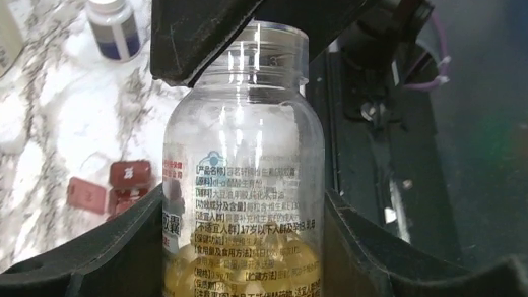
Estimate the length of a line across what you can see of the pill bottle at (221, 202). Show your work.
Real size ~ 4.7 cm
Opposite edges: (163, 201), (323, 204)
Size in pixels = sqrt((323 - 163)**2 + (204 - 201)**2) = 160 px
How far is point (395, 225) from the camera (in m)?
0.41
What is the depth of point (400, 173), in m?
0.45
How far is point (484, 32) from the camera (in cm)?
58.4
